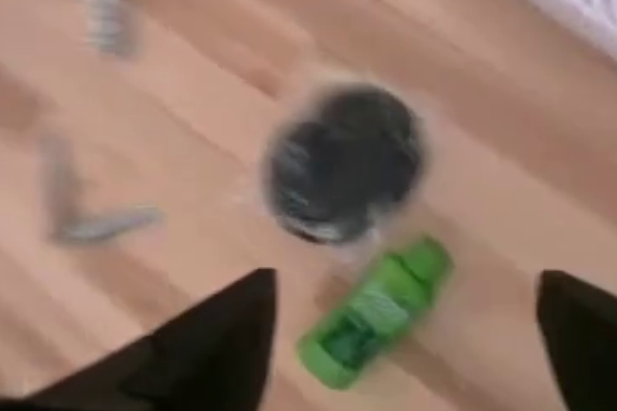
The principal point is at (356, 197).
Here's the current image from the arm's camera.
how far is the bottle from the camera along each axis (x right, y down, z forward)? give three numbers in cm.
(1.0, 5.9, 28.6)

